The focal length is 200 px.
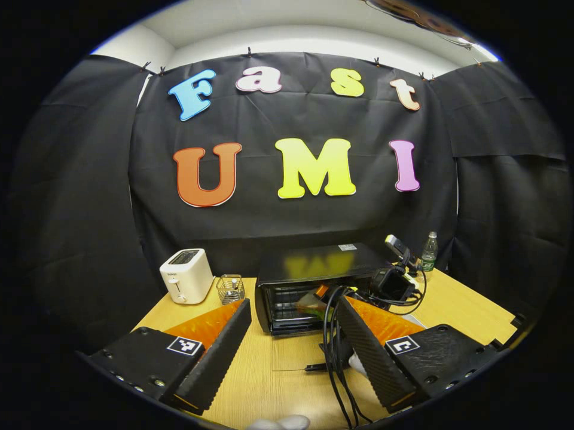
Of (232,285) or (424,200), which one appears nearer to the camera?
(232,285)

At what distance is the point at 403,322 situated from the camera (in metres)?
0.08

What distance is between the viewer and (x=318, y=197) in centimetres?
73.2

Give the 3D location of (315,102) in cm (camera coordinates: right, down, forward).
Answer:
(11.6, -56.1, 69.3)

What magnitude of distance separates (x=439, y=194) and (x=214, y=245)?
1116mm

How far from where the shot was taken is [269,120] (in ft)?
2.27

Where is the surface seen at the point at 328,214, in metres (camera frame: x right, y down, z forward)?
(0.164, -0.002, 0.741)

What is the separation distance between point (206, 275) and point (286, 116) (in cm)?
76.2

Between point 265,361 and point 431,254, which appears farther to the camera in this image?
point 431,254

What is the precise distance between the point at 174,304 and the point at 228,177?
0.56 metres

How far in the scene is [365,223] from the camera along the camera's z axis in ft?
2.48

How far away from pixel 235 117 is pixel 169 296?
0.83 meters

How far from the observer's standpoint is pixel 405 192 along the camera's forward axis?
2.435 feet

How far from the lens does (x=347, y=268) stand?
0.38m

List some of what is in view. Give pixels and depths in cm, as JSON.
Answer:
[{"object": "white toaster", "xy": [186, 275], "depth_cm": 47.5}]

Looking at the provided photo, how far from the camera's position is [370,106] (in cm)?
70.3

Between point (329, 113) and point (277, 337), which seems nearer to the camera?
point (277, 337)

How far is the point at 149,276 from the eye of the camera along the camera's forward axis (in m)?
0.70
